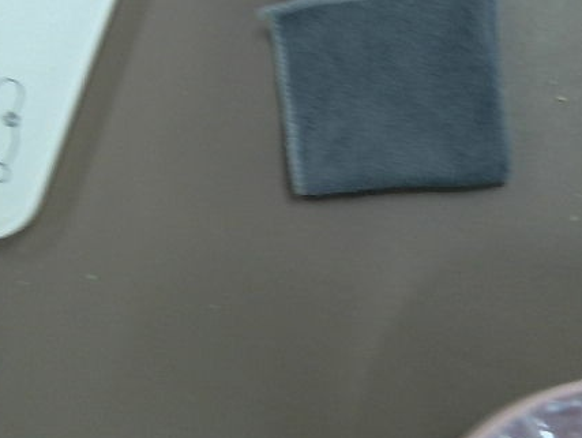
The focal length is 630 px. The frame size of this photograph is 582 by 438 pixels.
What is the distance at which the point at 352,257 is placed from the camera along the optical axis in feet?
1.178

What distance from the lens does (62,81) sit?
387 millimetres

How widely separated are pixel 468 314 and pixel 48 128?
27.1cm

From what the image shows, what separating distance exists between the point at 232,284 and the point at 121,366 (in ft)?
0.259

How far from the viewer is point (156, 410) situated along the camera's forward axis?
0.358m

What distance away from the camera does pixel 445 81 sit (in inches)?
14.06

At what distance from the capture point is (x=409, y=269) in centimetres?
35.5

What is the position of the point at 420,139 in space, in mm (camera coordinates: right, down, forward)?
(73, -44, 353)

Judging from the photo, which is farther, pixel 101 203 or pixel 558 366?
pixel 101 203

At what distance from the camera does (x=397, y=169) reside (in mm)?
351

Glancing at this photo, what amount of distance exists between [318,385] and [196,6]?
0.238 meters

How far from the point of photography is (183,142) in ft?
1.234

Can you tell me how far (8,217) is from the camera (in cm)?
37.9

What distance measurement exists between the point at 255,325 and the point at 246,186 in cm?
8.1

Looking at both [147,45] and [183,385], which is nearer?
[183,385]

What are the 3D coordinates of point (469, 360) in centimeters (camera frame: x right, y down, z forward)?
(9.8, 7.8, 34.6)

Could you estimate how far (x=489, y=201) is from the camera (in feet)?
1.168

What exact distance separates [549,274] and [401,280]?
0.266 feet

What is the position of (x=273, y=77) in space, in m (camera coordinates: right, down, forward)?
(-0.011, -0.085, 0.376)

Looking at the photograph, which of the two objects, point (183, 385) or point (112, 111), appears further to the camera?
point (112, 111)

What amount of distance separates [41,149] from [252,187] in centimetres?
13.2
